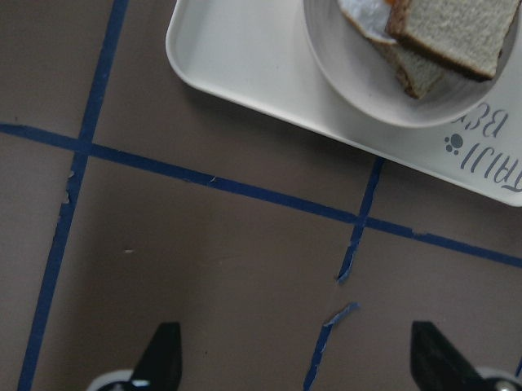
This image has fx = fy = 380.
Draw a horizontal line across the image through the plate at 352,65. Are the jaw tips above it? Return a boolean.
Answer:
False.
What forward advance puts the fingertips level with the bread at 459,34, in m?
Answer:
0.122 m.
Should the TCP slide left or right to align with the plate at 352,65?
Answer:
Right.
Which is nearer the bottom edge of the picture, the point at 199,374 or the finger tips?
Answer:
The point at 199,374.
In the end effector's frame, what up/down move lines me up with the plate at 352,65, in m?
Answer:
Up: 0.152 m.
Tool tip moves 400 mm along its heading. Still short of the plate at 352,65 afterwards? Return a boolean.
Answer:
False
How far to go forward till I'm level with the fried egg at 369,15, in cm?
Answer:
17.8 cm.
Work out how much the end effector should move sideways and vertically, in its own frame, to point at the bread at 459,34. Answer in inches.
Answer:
Right: 4.9 in, then up: 6.2 in.
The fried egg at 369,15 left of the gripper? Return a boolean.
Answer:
False
